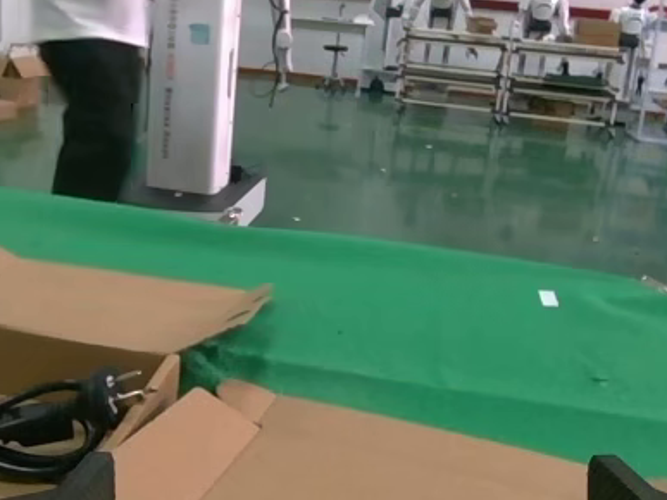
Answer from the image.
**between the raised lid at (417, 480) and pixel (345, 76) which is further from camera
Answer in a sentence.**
Pixel (345, 76) lies farther out.

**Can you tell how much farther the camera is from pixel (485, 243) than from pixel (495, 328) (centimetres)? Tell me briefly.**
Approximately 259 centimeters.

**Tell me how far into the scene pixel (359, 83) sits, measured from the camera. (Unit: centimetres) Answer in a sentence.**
I'd estimate 631 centimeters.

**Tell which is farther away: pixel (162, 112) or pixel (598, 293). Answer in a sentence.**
It's pixel (162, 112).

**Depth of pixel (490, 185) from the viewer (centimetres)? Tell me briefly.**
About 410 centimeters.

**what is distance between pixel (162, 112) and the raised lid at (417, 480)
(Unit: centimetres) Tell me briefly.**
230 centimeters

